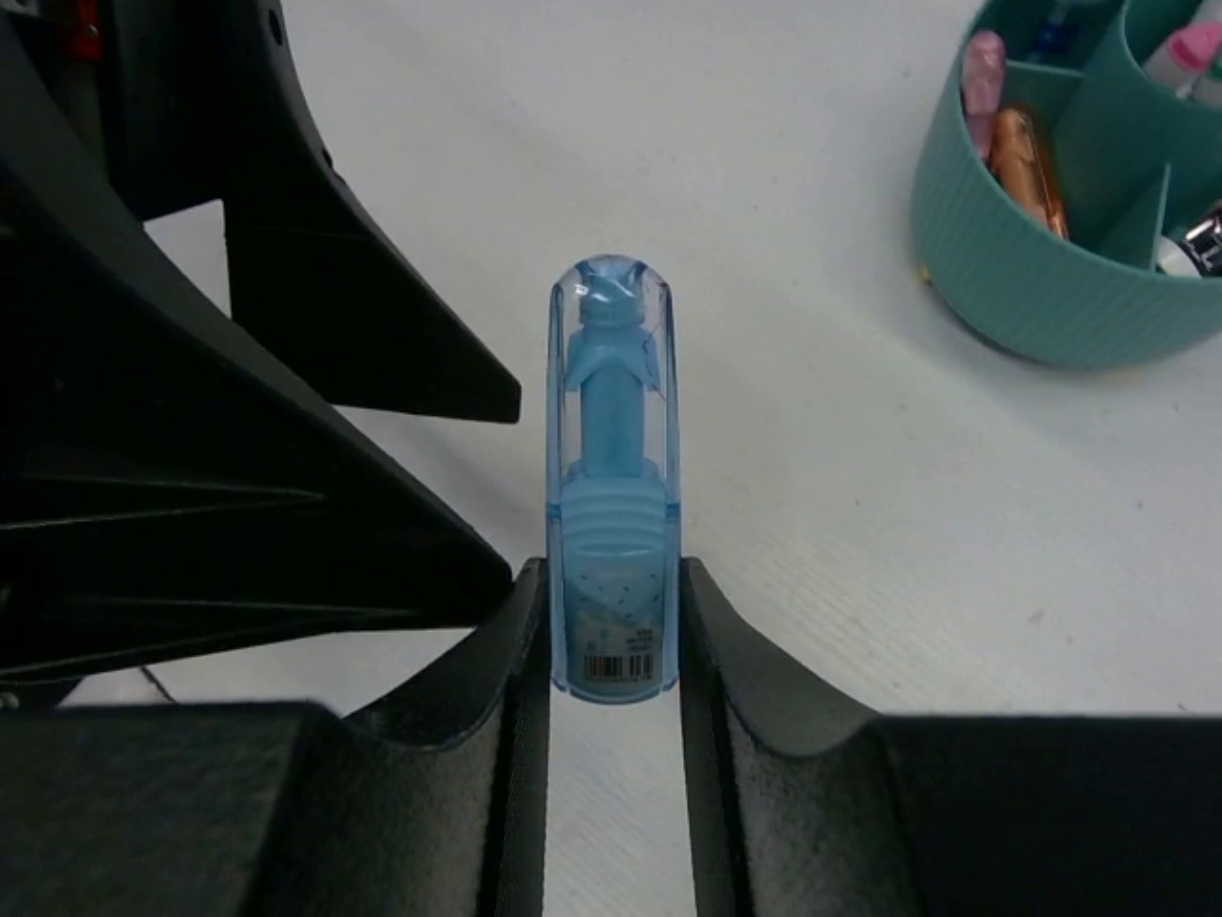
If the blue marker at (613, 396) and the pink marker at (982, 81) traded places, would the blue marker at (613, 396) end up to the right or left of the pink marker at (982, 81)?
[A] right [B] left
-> A
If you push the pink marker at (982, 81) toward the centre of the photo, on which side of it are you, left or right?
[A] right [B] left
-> A
